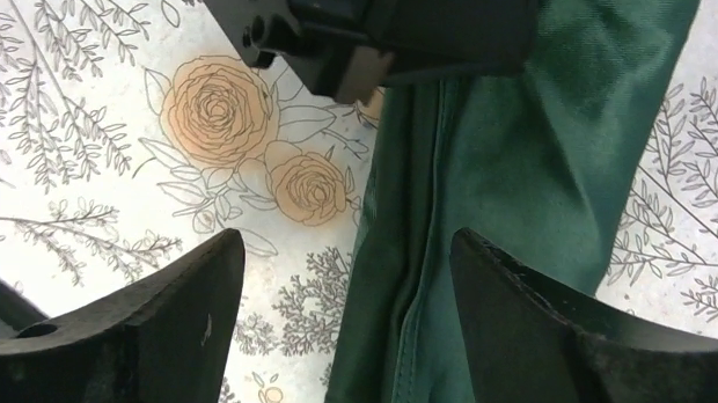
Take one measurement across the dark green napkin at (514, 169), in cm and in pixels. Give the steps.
Actual span ≈ 8.0 cm
Opposite edges: (381, 123), (622, 207)
Apparent span = √((622 − 381)² + (207 − 123)²) = 255 px
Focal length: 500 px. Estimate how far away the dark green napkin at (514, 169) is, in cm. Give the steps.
Depth = focal length × actual span / apparent span = 500 × 8.0 / 255 = 15.7 cm
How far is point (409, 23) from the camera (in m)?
0.108
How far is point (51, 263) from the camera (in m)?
0.194
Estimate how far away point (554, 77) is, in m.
0.150
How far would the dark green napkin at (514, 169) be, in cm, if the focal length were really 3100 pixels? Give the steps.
Depth = focal length × actual span / apparent span = 3100 × 8.0 / 255 = 97.3 cm
